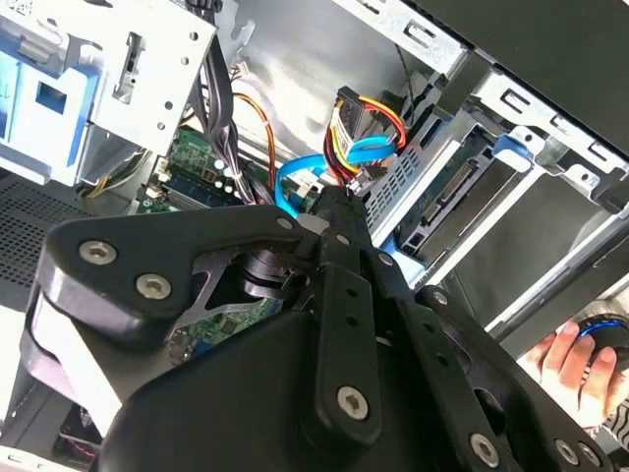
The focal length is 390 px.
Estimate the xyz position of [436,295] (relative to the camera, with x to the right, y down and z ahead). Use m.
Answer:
(0.038, 0.019, 0.119)

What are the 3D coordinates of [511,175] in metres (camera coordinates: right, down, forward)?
(0.095, -0.028, 0.186)

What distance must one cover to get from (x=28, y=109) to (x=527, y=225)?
0.278 m

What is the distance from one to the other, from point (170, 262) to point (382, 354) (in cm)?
5.0

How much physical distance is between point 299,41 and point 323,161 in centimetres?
12.3

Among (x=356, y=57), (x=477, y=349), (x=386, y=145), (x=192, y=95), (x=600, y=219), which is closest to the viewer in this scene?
(x=477, y=349)

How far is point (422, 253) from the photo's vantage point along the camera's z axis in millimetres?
211

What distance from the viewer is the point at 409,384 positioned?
0.082m

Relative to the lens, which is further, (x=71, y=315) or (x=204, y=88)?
(x=204, y=88)

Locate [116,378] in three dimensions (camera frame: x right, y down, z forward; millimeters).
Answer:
(-31, 23, 62)

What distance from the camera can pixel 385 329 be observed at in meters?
0.103

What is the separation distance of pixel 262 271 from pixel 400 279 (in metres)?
0.042

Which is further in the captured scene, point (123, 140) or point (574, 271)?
point (123, 140)

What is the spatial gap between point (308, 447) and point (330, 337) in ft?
0.066

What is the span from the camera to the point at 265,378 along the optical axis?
0.068 metres

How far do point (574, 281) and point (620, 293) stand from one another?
12.16 inches

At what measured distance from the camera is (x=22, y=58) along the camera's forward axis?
0.485ft

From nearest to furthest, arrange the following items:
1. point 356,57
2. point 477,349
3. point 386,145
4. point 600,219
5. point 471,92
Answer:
point 477,349 < point 471,92 < point 600,219 < point 386,145 < point 356,57

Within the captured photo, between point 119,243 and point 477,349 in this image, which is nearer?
point 119,243

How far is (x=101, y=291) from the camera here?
0.065 m

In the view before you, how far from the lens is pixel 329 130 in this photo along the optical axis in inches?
7.68

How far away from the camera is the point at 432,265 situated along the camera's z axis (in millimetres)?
215

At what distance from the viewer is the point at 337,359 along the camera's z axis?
7.0cm
